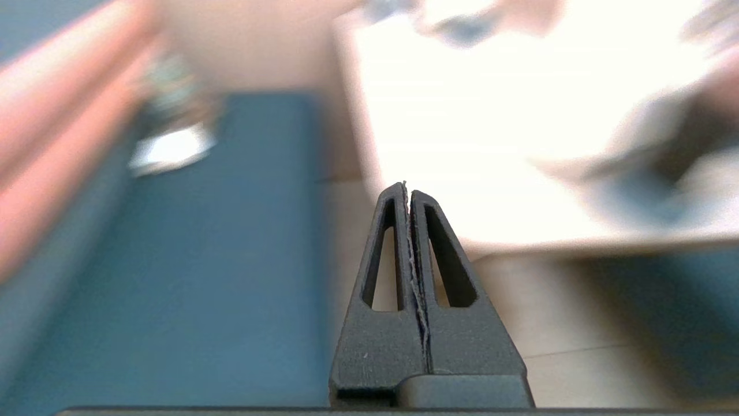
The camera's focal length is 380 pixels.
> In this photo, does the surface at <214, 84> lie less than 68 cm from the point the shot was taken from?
No.
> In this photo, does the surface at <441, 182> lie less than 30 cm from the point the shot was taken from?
No.
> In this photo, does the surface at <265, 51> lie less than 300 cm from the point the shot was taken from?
Yes.
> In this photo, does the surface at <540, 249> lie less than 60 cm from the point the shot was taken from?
Yes.
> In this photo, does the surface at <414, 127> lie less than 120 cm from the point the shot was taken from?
Yes.
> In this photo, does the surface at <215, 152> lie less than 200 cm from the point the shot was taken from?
Yes.
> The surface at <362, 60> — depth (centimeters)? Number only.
95.3
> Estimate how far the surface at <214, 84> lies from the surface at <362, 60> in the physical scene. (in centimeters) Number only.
76.1
